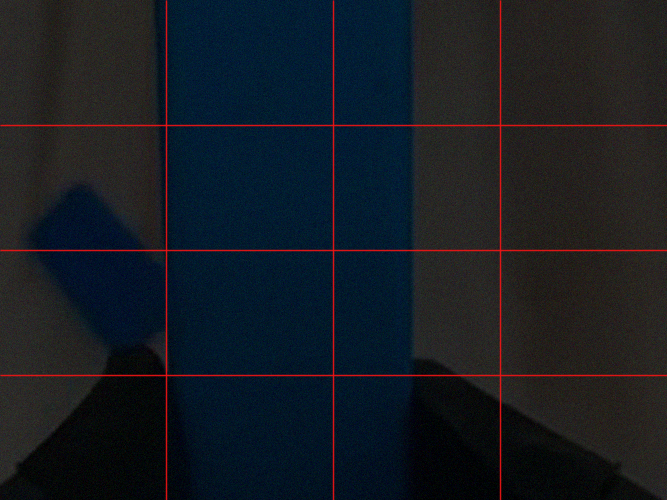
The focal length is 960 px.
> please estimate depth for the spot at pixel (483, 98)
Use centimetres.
32.4 cm.
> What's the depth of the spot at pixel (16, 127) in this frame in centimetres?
40.2 cm.
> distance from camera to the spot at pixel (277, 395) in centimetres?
9.5 cm.
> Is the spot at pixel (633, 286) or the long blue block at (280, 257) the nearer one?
The long blue block at (280, 257).
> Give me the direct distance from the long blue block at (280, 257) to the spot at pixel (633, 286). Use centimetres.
21.0 cm.
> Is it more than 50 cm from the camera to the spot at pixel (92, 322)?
No.
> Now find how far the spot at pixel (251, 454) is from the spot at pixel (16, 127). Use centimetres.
34.2 cm.
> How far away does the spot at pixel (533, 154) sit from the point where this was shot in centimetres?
31.0 cm.
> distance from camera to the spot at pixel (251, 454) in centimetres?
9.6 cm.
